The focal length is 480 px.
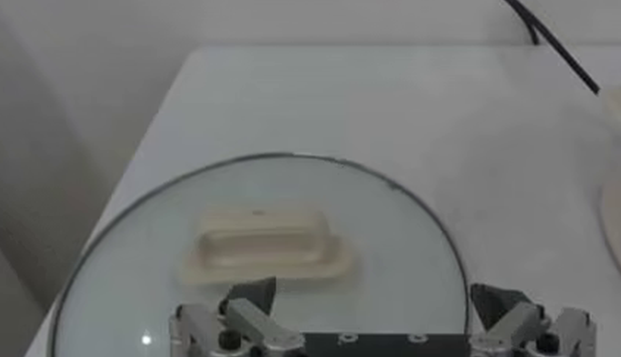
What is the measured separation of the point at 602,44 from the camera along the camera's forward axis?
1.997 ft

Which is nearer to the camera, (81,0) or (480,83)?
(480,83)

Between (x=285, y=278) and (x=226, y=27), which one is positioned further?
(x=226, y=27)

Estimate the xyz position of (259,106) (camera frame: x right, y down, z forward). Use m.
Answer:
(-0.054, -0.078, 0.529)

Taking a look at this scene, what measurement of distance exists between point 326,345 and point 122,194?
0.323 metres

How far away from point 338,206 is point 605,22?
46.2 cm

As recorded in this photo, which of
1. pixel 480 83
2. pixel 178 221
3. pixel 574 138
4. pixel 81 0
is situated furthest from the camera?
pixel 81 0

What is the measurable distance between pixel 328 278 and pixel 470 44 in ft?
1.363

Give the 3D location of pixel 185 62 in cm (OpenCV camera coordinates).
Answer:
(-15.3, -14.3, 60.9)

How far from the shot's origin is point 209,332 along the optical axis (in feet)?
0.530

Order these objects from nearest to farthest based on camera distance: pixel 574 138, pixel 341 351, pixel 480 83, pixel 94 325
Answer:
pixel 341 351 < pixel 94 325 < pixel 574 138 < pixel 480 83

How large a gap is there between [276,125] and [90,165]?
1.347ft

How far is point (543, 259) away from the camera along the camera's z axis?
0.358 meters

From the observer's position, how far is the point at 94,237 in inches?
15.33

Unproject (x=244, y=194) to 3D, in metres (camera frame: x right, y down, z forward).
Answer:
(-0.055, 0.014, 0.417)

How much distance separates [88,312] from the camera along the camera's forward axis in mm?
339

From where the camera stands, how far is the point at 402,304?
33.3cm

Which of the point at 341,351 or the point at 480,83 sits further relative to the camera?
the point at 480,83

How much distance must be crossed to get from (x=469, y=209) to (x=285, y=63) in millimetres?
304

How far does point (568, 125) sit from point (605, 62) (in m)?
0.167

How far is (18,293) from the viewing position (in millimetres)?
759

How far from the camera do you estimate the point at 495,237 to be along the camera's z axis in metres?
0.377

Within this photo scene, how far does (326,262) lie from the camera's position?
324mm
